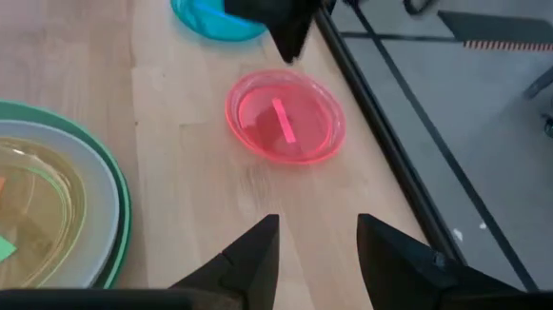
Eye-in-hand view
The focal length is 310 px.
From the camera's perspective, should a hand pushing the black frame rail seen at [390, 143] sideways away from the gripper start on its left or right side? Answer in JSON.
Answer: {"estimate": "left"}
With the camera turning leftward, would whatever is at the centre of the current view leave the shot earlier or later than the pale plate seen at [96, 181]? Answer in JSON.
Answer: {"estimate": "earlier"}
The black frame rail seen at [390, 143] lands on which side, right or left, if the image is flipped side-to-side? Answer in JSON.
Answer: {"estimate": "left"}
